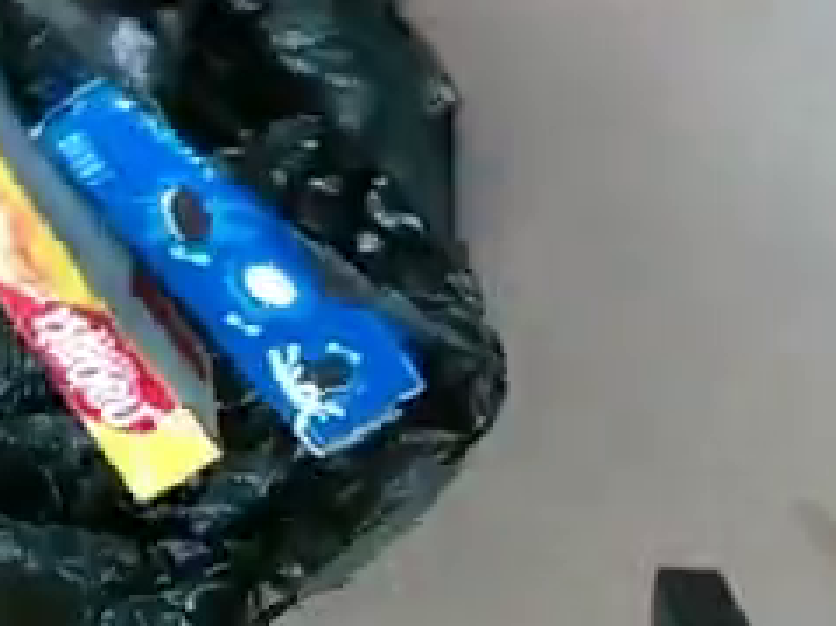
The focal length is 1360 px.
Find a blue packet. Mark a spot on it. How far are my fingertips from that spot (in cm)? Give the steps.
Where the fingertips would meet: at (259, 589), depth ≈ 15.6 cm
Blue packet: at (320, 358), depth ≈ 52.7 cm
Ahead = object depth - fingertip depth = 52.7 - 15.6 = 37.1 cm
Right of the fingertips ≈ 0.4 cm
Down from the fingertips ≈ 3.1 cm
Distance = sqrt(ahead^2 + right^2 + down^2) = sqrt(37.1^2 + 0.4^2 + 3.1^2) = 37.2 cm
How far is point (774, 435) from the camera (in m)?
0.626
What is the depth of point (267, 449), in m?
0.590
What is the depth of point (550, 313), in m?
0.597
